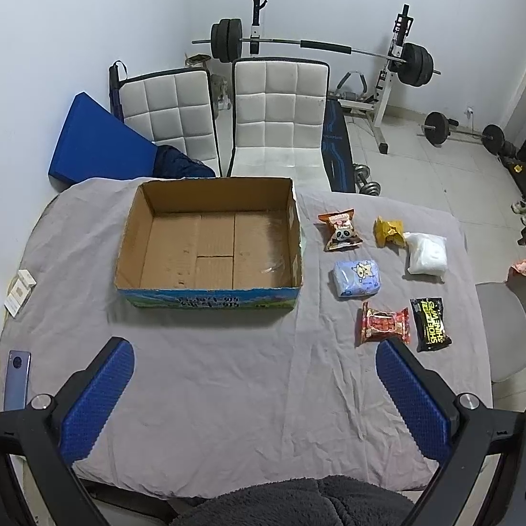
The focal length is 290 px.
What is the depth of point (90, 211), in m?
0.632
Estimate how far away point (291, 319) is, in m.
0.519
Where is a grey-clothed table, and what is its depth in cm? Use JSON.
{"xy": [204, 382], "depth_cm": 45.5}
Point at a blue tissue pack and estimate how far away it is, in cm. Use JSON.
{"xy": [357, 278], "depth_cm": 53.9}
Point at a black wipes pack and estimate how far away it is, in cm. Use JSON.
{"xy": [432, 323], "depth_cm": 48.6}
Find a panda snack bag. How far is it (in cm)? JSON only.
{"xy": [341, 230], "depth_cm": 59.5}
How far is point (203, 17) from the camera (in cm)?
149.5
